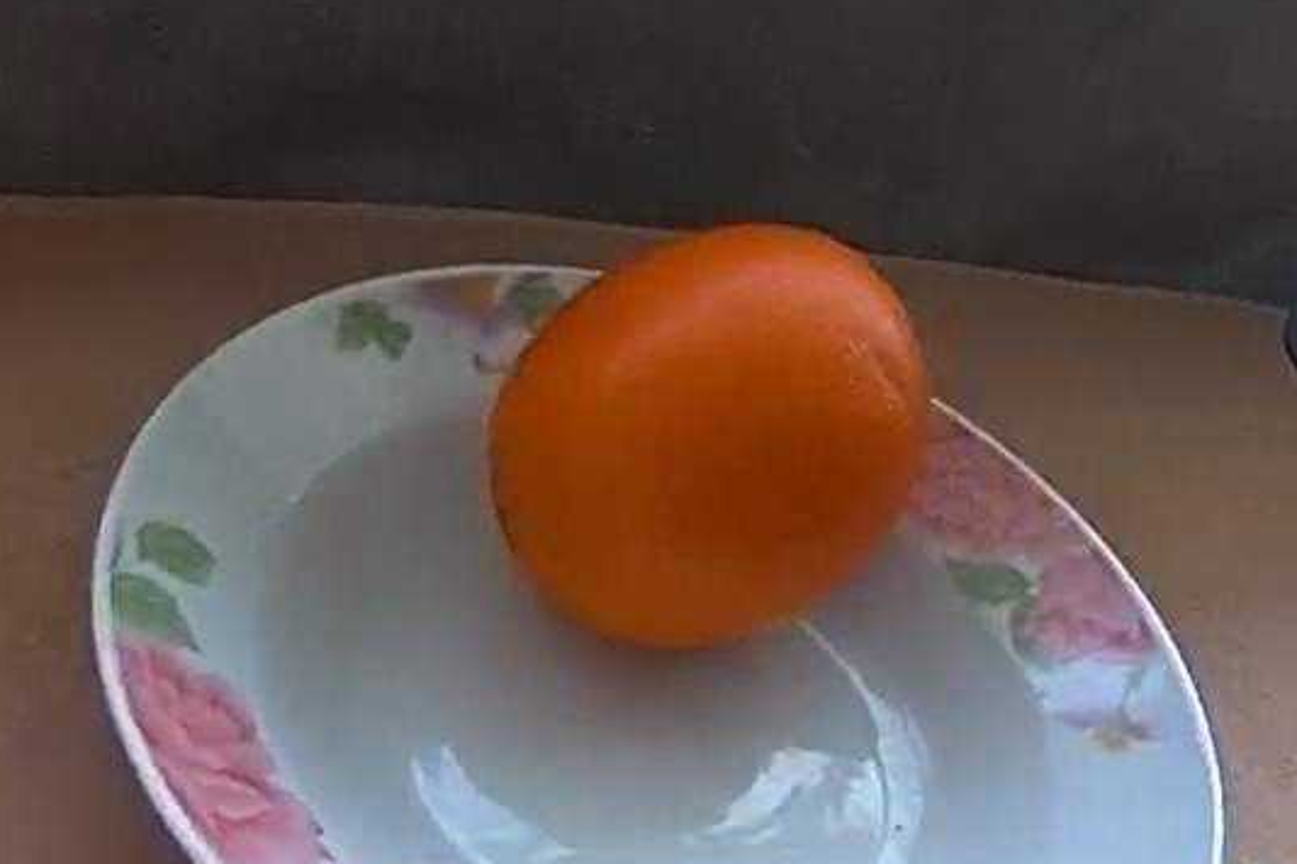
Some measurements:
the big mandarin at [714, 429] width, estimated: 7 cm
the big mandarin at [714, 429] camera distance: 22 cm
